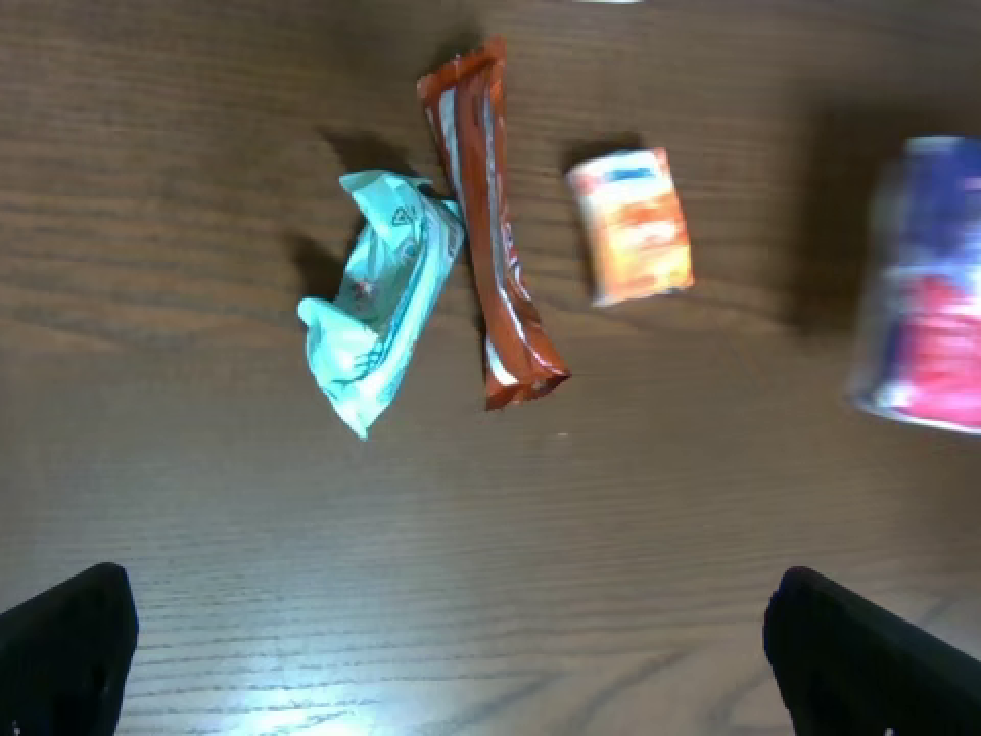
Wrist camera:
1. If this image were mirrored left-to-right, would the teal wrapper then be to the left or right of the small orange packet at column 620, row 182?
Right.
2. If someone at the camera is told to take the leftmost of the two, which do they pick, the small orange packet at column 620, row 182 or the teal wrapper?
The teal wrapper.
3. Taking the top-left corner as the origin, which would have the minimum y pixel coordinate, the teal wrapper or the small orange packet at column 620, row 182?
The small orange packet.
